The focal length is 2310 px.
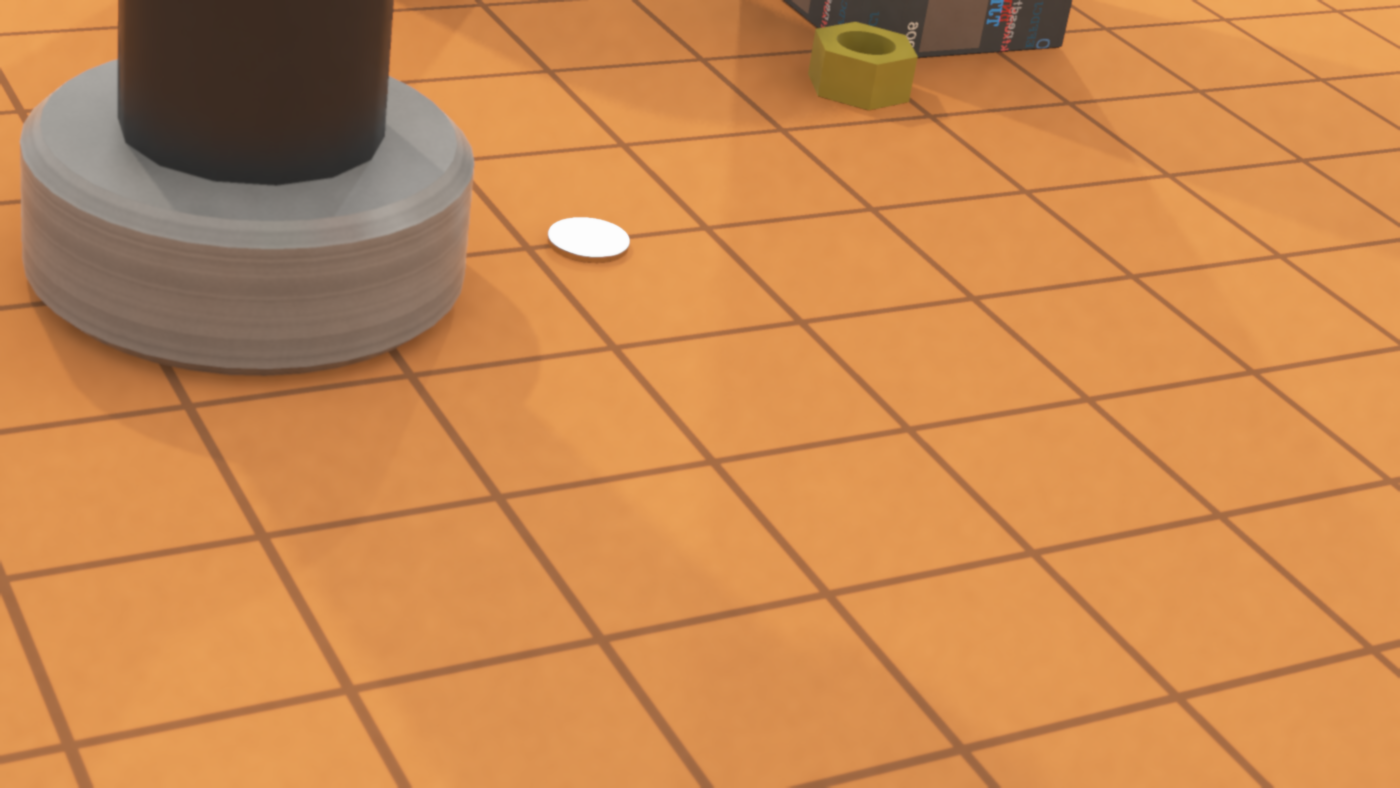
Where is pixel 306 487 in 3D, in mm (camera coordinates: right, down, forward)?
(-74, 18, 433)

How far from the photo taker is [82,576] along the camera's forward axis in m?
0.401

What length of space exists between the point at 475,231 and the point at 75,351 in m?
0.104

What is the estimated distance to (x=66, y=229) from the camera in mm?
456

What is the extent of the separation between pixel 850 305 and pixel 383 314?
11.4cm

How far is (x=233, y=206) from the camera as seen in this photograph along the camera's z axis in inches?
17.76

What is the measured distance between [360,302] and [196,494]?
0.187 ft

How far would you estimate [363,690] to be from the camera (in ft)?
1.261

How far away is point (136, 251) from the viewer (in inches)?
17.64

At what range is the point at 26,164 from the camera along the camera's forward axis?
464 mm

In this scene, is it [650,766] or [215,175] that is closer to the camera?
[650,766]

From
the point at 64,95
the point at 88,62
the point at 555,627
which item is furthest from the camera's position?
the point at 88,62

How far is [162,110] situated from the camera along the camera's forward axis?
1.494 feet

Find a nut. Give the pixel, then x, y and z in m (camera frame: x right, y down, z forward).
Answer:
[862,66], at (0.043, -0.088, 0.617)

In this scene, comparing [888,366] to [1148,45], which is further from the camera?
[1148,45]

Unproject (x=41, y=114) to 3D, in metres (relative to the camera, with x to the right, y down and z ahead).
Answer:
(-0.135, -0.057, 0.475)

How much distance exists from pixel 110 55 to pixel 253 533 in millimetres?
215

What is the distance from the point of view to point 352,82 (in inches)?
18.14
